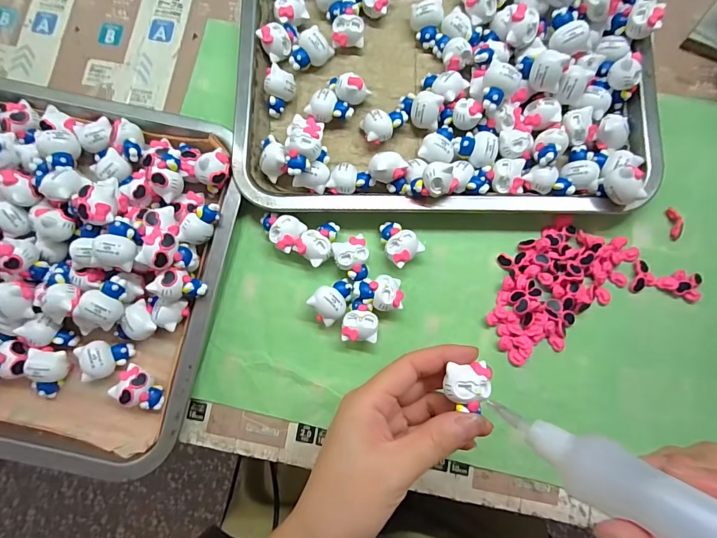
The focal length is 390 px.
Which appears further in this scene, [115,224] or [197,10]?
[197,10]

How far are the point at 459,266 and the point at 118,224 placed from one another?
239 millimetres

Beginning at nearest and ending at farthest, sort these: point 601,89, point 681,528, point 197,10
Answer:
point 681,528, point 601,89, point 197,10

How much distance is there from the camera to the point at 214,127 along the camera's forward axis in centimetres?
30.9

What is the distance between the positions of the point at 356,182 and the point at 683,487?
23.8 centimetres

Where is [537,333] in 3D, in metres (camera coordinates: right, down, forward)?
(0.126, 0.046, 0.277)

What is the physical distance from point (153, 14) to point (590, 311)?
1.403ft

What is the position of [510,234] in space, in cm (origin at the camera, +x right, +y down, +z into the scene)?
(11.5, -2.5, 29.8)

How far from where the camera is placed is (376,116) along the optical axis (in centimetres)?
29.5

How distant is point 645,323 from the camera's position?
0.930 feet

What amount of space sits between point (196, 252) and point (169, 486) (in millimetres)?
962

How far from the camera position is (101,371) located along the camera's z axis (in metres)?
0.27

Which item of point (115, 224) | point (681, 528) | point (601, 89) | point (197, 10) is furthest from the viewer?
point (197, 10)

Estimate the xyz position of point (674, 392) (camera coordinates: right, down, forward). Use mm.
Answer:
(224, 88, 276)

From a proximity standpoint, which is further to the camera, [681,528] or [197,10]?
[197,10]

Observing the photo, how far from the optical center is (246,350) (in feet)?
0.95

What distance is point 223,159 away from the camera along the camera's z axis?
0.948 ft

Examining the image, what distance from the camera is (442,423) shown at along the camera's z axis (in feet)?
0.65

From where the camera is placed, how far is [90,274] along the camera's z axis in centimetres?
28.0

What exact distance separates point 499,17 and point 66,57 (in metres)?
0.36

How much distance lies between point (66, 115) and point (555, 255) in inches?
14.98

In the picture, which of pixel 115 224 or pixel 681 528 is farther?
pixel 115 224

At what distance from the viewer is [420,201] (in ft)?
0.95
